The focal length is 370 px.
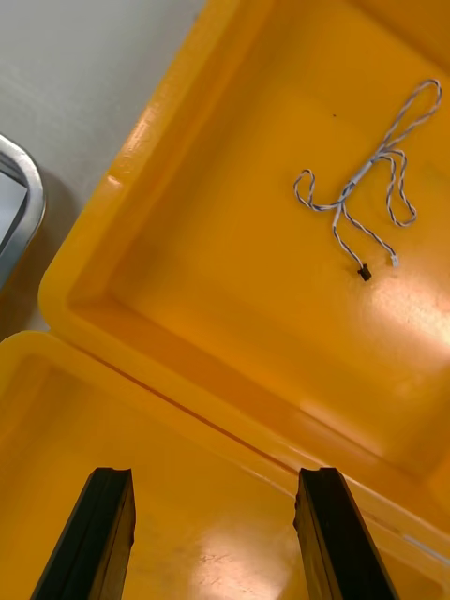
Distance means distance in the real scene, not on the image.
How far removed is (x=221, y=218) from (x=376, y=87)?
0.477 ft

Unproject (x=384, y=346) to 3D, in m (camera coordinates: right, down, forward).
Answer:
(0.130, 0.036, 0.285)

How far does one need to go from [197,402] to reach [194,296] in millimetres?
85

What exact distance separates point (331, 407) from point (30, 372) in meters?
0.220

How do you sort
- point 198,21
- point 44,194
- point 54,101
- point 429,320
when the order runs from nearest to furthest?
point 198,21 → point 44,194 → point 54,101 → point 429,320

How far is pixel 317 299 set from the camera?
279 millimetres

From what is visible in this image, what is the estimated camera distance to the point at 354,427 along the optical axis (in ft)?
0.965

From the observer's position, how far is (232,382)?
0.851 ft

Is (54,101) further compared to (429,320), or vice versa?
(429,320)

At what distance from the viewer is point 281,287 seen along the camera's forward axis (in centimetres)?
27.7

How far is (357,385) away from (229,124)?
21.9cm

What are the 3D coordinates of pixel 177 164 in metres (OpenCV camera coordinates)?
(-0.028, -0.096, 0.261)

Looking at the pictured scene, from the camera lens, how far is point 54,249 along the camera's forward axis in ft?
0.887

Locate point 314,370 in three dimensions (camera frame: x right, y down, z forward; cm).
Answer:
(7.5, 5.5, 28.6)

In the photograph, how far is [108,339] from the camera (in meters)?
0.213

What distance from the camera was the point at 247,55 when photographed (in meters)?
0.257

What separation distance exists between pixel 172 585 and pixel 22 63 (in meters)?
0.417

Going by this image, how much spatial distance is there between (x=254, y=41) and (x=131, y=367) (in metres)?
0.236

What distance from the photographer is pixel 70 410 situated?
0.283 meters

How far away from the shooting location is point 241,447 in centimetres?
22.3

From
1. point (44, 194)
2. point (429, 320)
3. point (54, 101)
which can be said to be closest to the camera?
point (44, 194)

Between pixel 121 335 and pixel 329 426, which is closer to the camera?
pixel 121 335

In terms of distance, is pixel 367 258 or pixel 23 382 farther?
pixel 367 258
